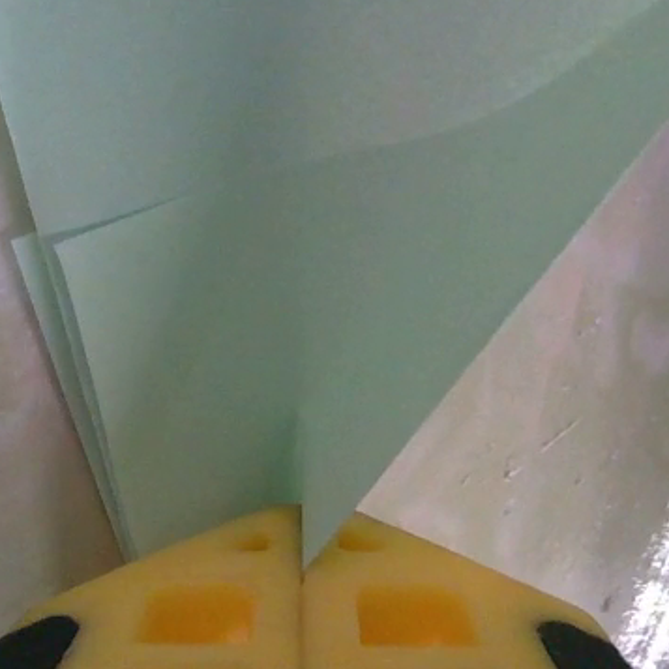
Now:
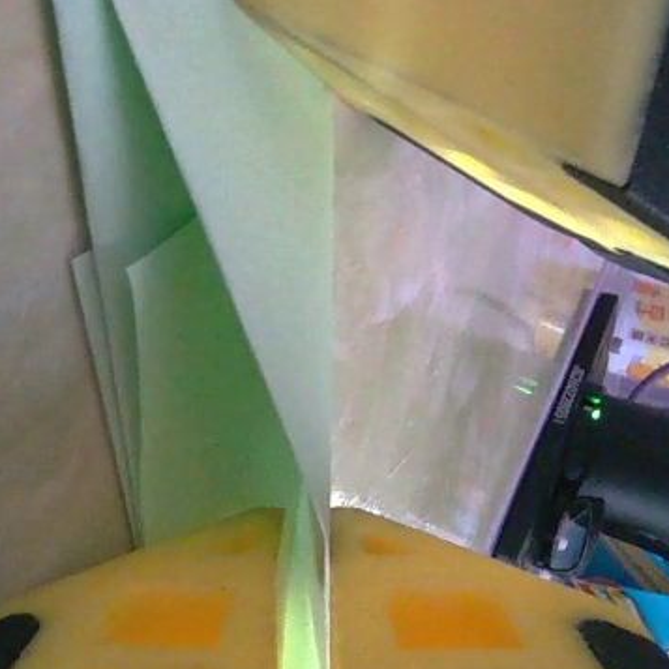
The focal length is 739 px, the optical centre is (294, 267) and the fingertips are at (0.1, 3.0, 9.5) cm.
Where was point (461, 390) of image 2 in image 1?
[651, 353]
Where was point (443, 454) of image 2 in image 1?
[639, 427]
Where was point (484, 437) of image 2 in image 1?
out of view
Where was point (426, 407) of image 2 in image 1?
[587, 371]
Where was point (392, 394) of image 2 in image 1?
[517, 353]
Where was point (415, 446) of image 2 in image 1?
[581, 416]
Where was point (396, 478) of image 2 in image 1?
[557, 452]
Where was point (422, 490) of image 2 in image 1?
[611, 468]
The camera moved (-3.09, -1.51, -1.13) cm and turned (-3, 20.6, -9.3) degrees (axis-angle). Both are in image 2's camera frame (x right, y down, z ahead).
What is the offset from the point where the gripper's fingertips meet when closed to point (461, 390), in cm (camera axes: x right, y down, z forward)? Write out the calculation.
In image 1: (651, 353)
Lens distortion: small
With the camera's turn undone = (651, 353) rotated by (3, -20.6, 9.3) degrees = (348, 338)
Disparity in x = 348 - 461 = -113 px
Pixels from centre = 348 - 294 = 54 px
Depth = (focal length · move right - pixels from centre · move ahead) / disparity = (739 · (-3.09) - 54 · (-1.13)) / (-113) = (-2283.51 - (-61.02)) / (-113) = -2222.49 / (-113) = 19.7 cm
Right of the camera = (x - centre x) · depth / focal length = (461 - 294) · 19.7 / 739 = 4.5 cm
Down from the camera = (y - centre y) · depth / focal length = (390 - 267) · 19.7 / 739 = 3.3 cm
Offset = (right, down, depth) - fingertips = (4.5, 3.3, 19.7) - (0.1, 3.0, 9.5) = (4.4, 0.3, 10.2) cm
Between the fingers? no
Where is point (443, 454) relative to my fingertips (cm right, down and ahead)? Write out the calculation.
In image 1: (639, 427)
Lens distortion: small
With the camera's turn undone = (639, 427) rotated by (3, -20.6, 9.3) degrees = (327, 403)
Disparity in x = 327 - 443 = -116 px
Pixels from centre = 327 - 294 = 33 px
Depth = (focal length · move right - pixels from centre · move ahead) / disparity = (739 · (-3.09) - 33 · (-1.13)) / (-116) = (-2283.51 - (-37.29)) / (-116) = -2246.22 / (-116) = 19.4 cm
Right of the camera = (x - centre x) · depth / focal length = (443 - 294) · 19.4 / 739 = 3.9 cm
Down from the camera = (y - centre y) · depth / focal length = (454 - 267) · 19.4 / 739 = 4.9 cm
Offset = (right, down, depth) - fingertips = (3.9, 4.9, 19.4) - (0.1, 3.0, 9.5) = (3.8, 1.9, 9.9) cm
Between the fingers? no
